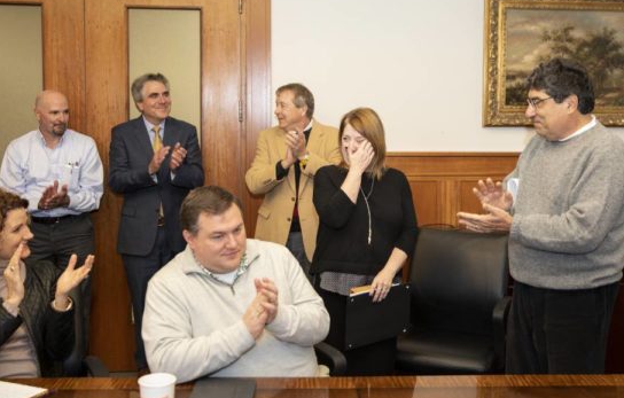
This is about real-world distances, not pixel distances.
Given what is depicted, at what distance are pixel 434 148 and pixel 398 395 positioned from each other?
288cm

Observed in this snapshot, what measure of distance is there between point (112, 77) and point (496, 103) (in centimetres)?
243

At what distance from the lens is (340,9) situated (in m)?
4.26

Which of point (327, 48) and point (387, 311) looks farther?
point (327, 48)

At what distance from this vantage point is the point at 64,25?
4.16 meters

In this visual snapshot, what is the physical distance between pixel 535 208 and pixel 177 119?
2.36 m

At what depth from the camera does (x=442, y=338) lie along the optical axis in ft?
10.4

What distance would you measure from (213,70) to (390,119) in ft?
3.82

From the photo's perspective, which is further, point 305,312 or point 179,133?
point 179,133

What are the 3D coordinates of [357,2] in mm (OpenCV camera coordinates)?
(287, -1239, 4268)

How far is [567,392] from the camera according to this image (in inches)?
66.4

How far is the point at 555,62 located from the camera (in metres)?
2.43

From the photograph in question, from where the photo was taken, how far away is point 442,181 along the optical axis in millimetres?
4368

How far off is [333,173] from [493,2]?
2.01m

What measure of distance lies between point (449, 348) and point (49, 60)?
2.93 meters

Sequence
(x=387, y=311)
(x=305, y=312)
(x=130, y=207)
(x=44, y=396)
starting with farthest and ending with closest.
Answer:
(x=130, y=207) > (x=387, y=311) > (x=305, y=312) > (x=44, y=396)

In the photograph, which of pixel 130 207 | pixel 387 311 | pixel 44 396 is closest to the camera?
pixel 44 396

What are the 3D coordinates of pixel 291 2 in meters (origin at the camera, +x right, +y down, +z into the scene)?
(-0.12, -1.22, 4.23)

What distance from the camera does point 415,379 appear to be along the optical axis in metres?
1.79

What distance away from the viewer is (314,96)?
169 inches

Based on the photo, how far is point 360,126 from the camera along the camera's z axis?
292cm

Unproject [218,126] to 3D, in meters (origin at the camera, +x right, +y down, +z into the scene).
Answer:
(-0.59, -0.46, 4.30)
